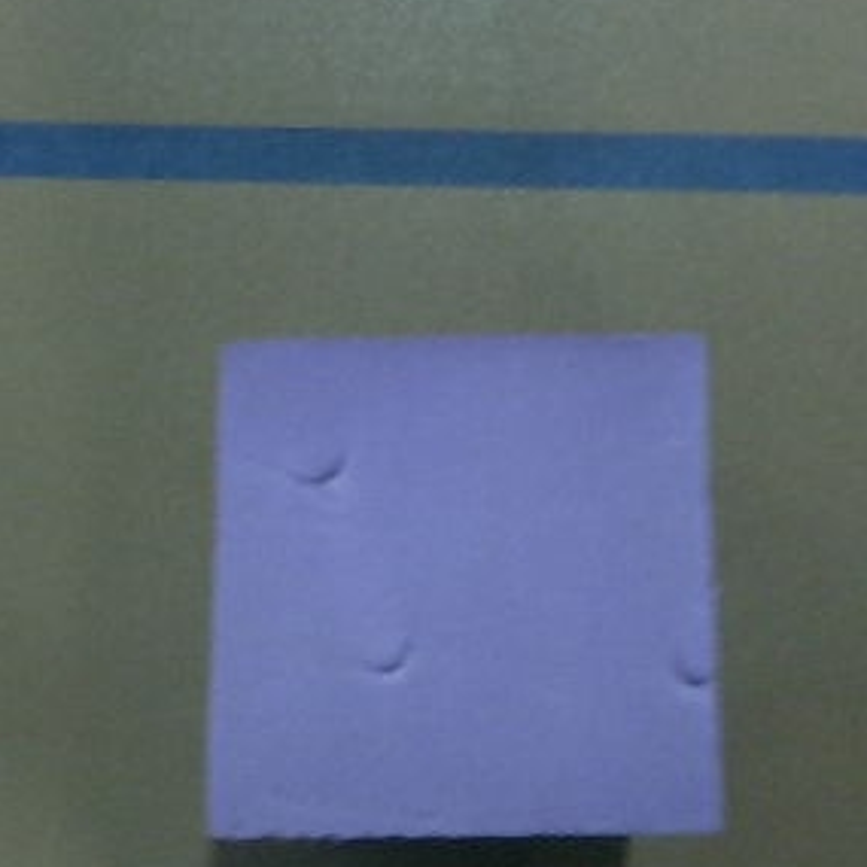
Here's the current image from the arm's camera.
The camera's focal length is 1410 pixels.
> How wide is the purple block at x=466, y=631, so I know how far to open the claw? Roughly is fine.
6 cm
